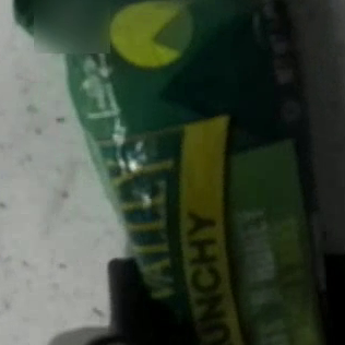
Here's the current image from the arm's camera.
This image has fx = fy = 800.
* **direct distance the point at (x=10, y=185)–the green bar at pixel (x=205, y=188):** 5 centimetres
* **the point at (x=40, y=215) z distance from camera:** 17 centimetres
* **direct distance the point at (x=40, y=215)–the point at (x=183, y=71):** 5 centimetres
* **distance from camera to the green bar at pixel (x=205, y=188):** 14 centimetres
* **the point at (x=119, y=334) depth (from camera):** 13 centimetres
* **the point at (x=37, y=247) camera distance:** 17 centimetres
